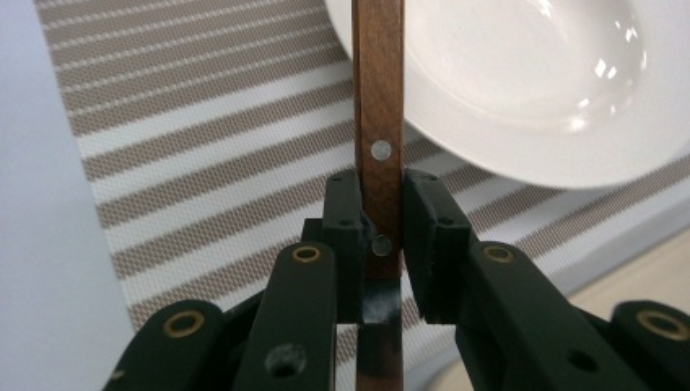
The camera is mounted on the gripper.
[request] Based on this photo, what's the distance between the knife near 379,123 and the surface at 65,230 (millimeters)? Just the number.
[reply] 138
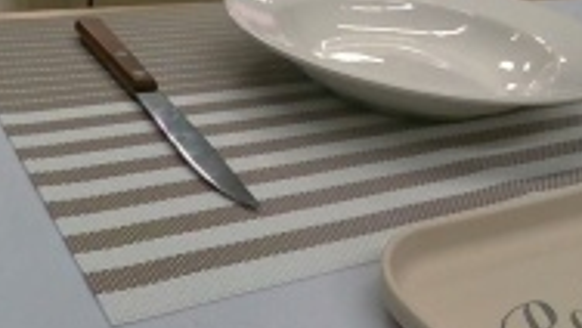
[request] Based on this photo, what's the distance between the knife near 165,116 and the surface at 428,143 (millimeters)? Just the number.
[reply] 126
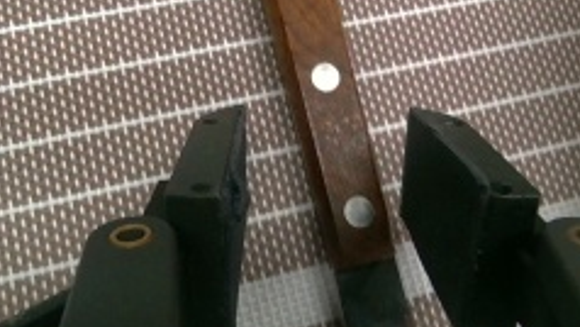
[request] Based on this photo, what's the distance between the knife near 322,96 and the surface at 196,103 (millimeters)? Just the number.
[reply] 28
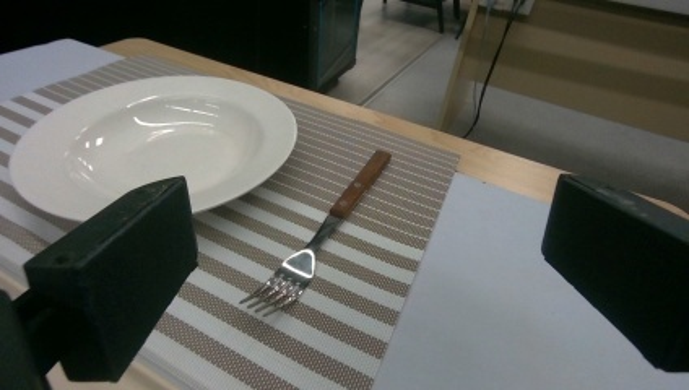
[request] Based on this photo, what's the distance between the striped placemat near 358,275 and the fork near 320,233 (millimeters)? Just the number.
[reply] 44
